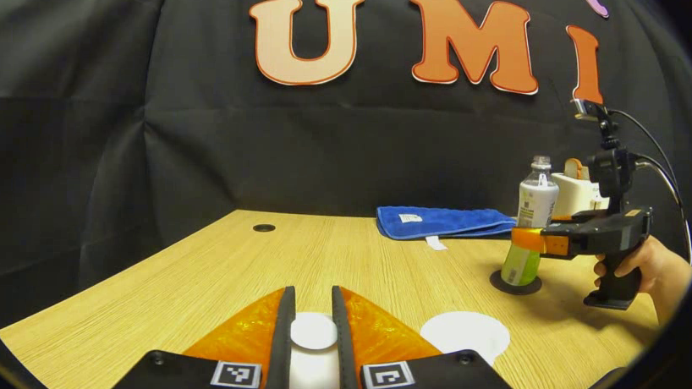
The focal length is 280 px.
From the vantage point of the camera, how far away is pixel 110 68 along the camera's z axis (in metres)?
0.433

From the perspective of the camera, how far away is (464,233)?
25.05 inches

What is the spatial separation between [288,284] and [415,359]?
0.381m

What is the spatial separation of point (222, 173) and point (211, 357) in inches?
31.15

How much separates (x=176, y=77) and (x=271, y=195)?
52.6cm

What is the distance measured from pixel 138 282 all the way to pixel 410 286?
45.0cm

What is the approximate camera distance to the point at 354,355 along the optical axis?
8.5 centimetres

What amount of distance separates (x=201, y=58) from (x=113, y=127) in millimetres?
356

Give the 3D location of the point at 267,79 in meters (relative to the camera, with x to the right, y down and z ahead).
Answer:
(-0.216, -0.371, 0.679)

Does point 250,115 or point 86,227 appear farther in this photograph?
point 250,115

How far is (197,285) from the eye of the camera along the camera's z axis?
366mm

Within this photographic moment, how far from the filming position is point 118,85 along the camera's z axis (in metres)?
0.483

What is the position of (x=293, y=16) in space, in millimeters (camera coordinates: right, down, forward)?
(-132, -576, 607)

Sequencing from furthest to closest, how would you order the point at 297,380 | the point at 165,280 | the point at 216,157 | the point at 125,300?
the point at 216,157 > the point at 165,280 > the point at 125,300 > the point at 297,380

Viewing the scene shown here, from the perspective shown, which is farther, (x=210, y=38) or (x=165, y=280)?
(x=210, y=38)

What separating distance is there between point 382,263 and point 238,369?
1.580ft

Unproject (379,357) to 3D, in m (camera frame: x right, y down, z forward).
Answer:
(0.015, 0.069, 0.084)

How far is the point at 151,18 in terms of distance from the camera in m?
0.508

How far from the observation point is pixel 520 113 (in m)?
0.611

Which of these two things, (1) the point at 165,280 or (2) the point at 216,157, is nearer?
(1) the point at 165,280

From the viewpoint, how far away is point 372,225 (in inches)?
30.12

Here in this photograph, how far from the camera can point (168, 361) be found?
0.189ft

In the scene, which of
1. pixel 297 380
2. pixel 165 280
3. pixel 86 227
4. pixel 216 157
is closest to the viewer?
pixel 297 380
